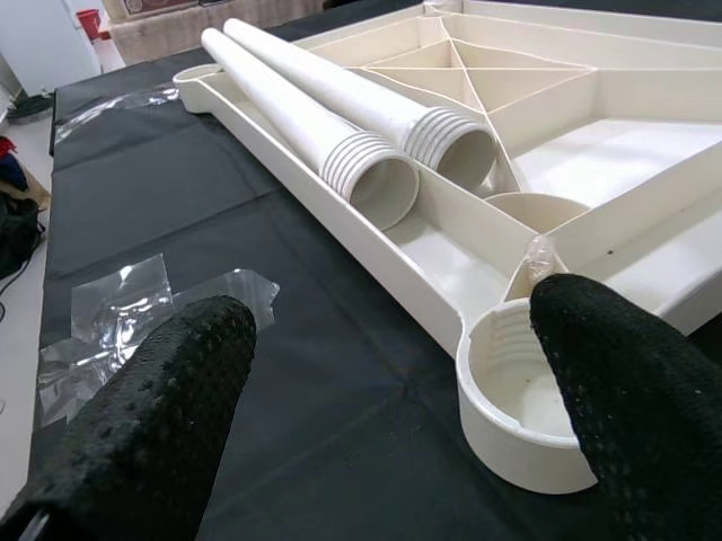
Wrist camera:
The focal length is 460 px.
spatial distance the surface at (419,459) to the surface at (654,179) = 17 cm
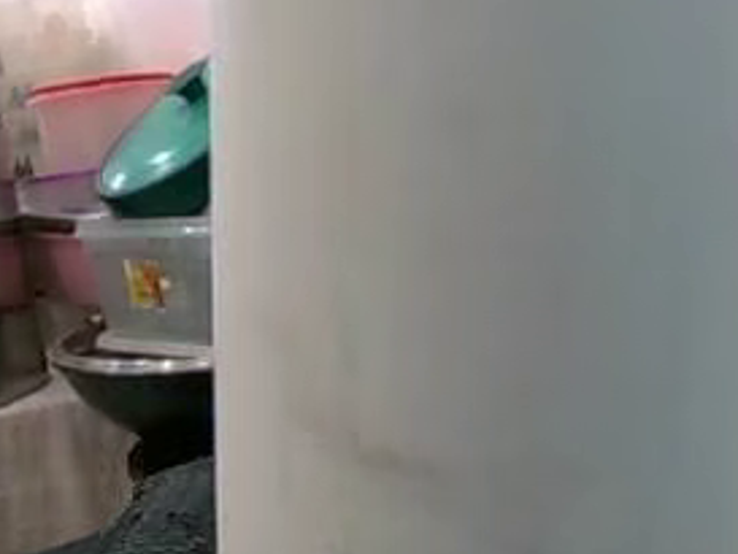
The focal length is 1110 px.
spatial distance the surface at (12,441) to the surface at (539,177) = 132 cm
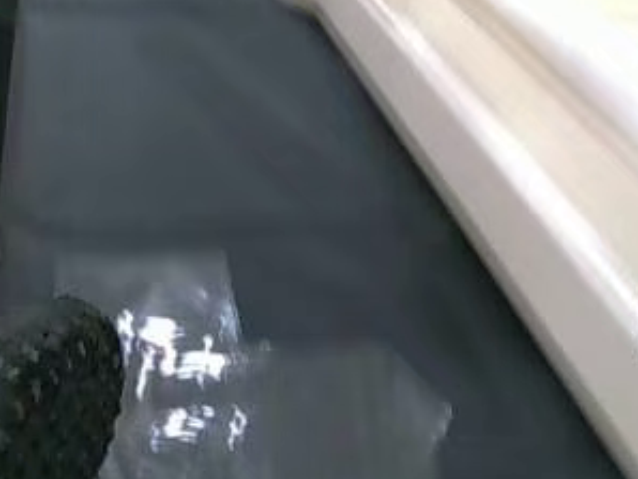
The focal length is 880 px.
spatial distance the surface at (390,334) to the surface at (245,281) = 6 cm
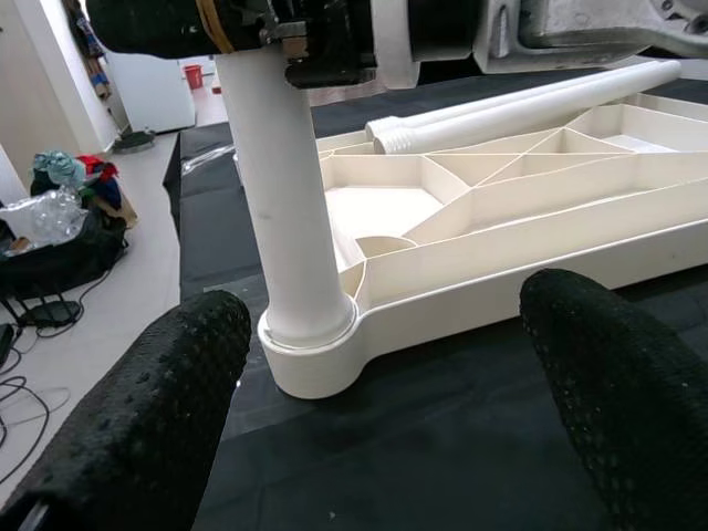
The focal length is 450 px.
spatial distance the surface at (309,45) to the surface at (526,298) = 12 cm
